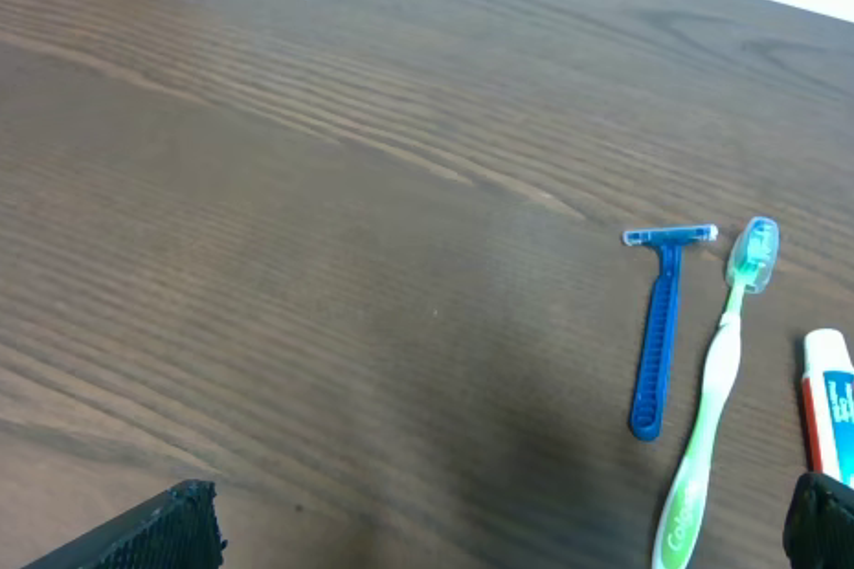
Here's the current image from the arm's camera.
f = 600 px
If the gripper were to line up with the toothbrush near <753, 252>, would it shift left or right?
Right.
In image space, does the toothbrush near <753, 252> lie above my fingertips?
Yes.
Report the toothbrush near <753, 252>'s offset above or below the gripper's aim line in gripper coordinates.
33 mm down.
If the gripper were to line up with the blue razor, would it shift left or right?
Right.
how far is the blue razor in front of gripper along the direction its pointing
About 209 mm.
